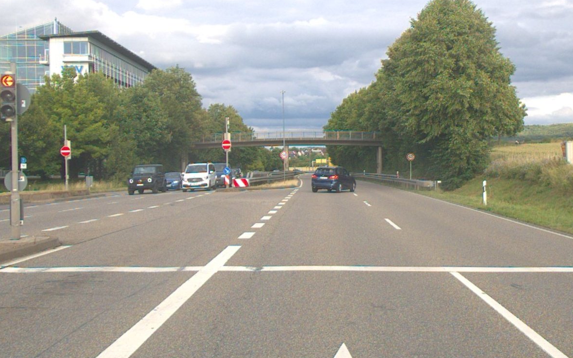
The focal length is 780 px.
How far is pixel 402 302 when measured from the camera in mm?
8811

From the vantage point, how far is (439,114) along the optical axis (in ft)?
175

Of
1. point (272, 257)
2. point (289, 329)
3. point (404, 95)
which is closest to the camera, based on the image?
point (289, 329)

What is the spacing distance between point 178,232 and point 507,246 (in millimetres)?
7847

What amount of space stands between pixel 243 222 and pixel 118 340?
599 inches

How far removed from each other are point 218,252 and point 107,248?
2.50 m

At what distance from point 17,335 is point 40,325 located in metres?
0.51

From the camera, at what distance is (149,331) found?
737 centimetres

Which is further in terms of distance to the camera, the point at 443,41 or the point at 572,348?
the point at 443,41

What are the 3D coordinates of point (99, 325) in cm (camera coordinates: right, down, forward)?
(-181, 135, 775)

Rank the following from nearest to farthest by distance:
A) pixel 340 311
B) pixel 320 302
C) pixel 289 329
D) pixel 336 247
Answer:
pixel 289 329 < pixel 340 311 < pixel 320 302 < pixel 336 247

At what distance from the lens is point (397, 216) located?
24.5 metres

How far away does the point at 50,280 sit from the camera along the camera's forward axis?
1084 centimetres

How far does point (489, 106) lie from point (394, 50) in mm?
10630

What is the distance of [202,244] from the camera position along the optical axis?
1568 cm

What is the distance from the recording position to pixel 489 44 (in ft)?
190

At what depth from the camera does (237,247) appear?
15055 mm

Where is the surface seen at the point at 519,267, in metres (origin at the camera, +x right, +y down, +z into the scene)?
(3.59, 1.30, 11.88)

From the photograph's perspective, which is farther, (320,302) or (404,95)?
(404,95)

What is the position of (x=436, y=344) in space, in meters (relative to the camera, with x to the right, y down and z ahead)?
(1.29, 1.36, 6.69)

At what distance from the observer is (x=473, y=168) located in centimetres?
5379

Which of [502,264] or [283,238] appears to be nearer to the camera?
[502,264]

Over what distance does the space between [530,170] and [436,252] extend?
26.7 m
